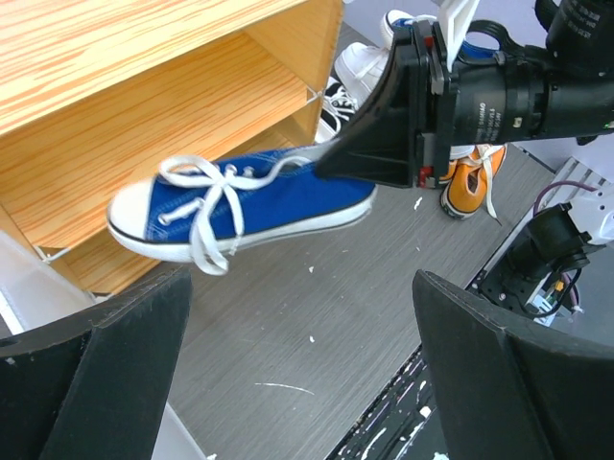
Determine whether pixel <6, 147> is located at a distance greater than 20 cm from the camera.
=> yes
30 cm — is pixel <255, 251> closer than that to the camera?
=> no
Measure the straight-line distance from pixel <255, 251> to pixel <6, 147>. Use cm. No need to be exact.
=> That's roughly 33 cm.
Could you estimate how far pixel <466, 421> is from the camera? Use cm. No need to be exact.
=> It's about 10 cm away.
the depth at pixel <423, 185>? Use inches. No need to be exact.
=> The camera is 11 in from pixel <423, 185>.
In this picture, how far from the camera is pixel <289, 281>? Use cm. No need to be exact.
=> Maybe 57 cm.
